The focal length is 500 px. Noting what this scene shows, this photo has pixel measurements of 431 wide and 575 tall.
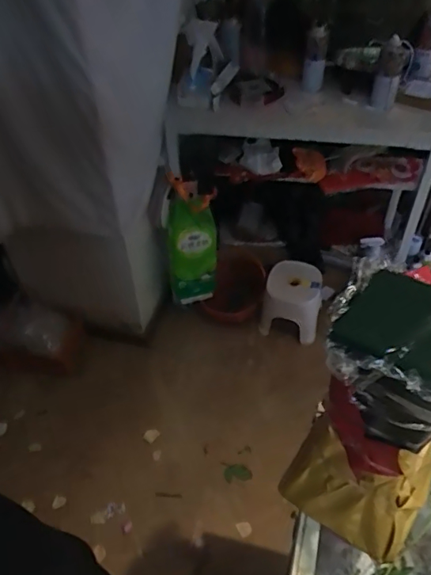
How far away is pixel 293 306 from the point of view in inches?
69.69

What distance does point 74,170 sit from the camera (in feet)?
4.822

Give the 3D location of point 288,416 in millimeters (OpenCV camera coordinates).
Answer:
(232, 409, 1582)

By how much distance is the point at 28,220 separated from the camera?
1681 millimetres

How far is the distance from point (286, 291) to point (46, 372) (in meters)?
0.905

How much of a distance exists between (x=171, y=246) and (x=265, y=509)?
2.880 ft

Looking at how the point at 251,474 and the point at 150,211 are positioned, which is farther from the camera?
the point at 150,211

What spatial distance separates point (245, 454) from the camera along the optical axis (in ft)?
4.998

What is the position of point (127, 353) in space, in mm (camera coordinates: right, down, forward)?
(-317, 239, 1812)

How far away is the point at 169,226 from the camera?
5.529 feet

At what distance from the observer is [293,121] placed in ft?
4.836

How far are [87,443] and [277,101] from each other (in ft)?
3.904

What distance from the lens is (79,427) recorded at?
5.312ft

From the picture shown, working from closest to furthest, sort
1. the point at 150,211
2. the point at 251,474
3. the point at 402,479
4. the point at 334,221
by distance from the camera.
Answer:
the point at 402,479
the point at 251,474
the point at 150,211
the point at 334,221

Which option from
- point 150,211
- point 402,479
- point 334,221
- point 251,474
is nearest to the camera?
point 402,479

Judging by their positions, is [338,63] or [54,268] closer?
[338,63]

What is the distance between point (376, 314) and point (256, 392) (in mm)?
1277

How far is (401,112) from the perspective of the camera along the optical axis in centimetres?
142.9

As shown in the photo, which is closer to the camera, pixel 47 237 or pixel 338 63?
pixel 338 63

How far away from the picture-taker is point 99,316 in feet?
5.903

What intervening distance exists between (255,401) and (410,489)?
1150mm

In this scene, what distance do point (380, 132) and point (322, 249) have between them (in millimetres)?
668

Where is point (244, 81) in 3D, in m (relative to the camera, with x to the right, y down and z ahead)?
(0.086, -0.600, 1.482)
